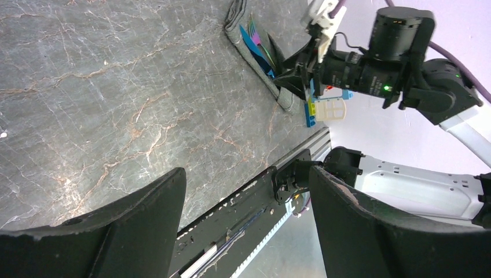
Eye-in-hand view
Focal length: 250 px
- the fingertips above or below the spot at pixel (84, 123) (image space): Below.
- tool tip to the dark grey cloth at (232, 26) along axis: 30.1 centimeters.
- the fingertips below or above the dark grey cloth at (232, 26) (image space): Below.
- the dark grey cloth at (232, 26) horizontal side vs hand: Left.
